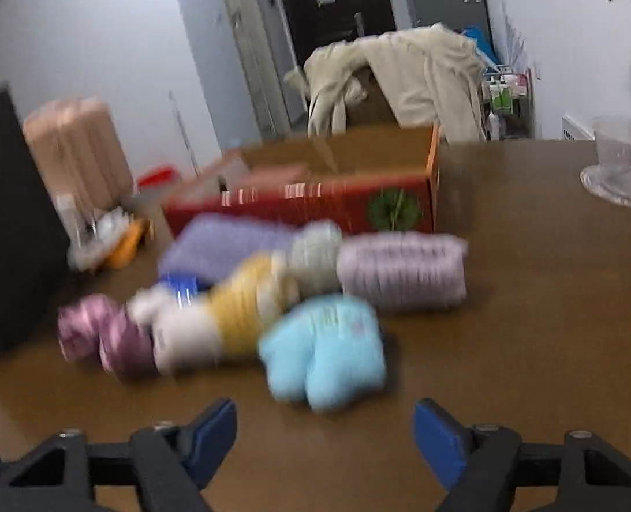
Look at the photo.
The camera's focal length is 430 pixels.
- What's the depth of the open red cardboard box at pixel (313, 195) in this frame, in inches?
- 17 inches
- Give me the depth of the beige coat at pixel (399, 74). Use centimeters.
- 114 centimeters
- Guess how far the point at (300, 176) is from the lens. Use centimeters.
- 61 centimeters
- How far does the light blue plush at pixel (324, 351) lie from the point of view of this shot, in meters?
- 0.28 meters
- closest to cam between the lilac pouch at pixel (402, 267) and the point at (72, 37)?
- The lilac pouch at pixel (402, 267)
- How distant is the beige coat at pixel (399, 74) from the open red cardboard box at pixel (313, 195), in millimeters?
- 868 millimeters
